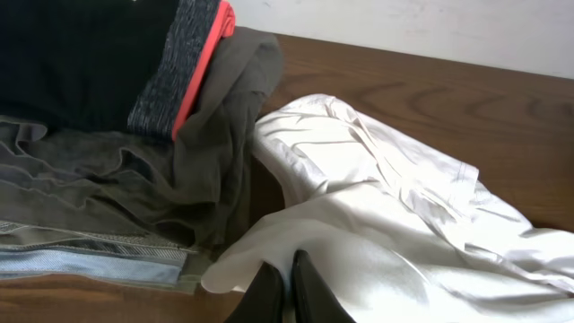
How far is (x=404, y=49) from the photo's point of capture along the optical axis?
482 mm

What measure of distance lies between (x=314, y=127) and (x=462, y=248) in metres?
0.186

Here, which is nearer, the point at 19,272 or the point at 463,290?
the point at 19,272

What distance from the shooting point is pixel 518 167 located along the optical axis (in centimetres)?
43.8

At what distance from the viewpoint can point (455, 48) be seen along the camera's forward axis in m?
0.487

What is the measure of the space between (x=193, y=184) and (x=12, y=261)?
139mm

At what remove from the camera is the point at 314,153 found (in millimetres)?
275

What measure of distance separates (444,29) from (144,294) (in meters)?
0.527

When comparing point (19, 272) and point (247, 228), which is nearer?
point (19, 272)

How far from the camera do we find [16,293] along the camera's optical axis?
235mm

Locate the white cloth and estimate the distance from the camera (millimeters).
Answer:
(395,232), 260 millimeters

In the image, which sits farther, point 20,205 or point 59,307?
point 59,307

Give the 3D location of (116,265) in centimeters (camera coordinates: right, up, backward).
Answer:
(-13.5, -8.1, -22.5)

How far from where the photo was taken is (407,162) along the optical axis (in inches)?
12.61

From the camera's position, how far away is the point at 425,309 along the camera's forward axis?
0.229 metres

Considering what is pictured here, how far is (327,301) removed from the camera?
6.1cm

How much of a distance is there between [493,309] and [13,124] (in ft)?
1.402

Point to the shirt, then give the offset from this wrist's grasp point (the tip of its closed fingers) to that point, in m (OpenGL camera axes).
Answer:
(134,117), offset (-0.126, 0.070, -0.141)

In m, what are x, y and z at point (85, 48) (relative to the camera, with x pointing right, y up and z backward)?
(-0.182, 0.101, -0.258)
